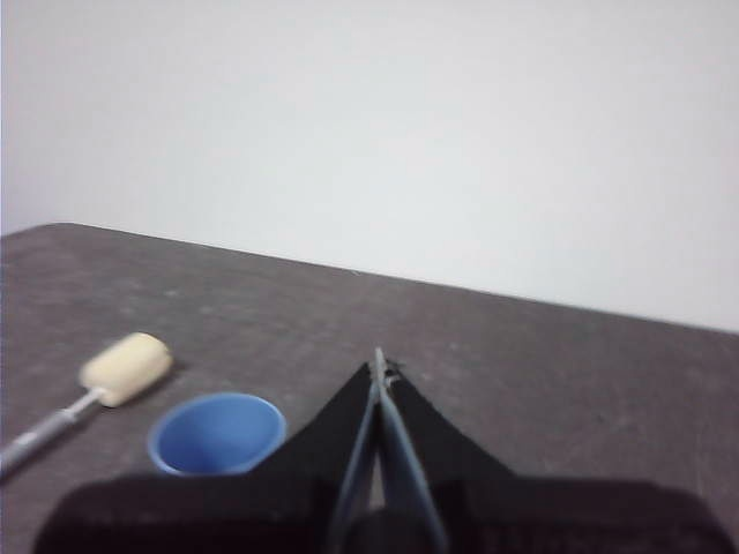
Judging by eye, the spot at [432, 105] is seventy-two centimetres from the camera.
The scene depth at the spot at [650, 239] is seventy-one centimetres.
The distance between the camera and the spot at [170, 436] comes out to thirty-five centimetres.
From the spot at [438, 398] to the spot at [432, 105] it is forty centimetres.
The distance between the lens and the spot at [392, 256] is eighty-three centimetres.
Measured from the camera, the spot at [422, 426] is ten centimetres away.
